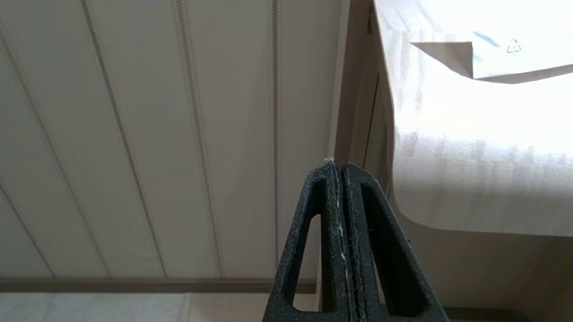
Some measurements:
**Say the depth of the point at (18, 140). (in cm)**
~77.9 centimeters

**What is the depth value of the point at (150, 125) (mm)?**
~752 millimeters

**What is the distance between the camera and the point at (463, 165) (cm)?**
~25.2 centimeters

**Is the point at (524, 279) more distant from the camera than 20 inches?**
yes

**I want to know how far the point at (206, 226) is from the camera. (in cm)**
~95.9 centimeters

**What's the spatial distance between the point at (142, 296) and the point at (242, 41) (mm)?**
~776 millimeters

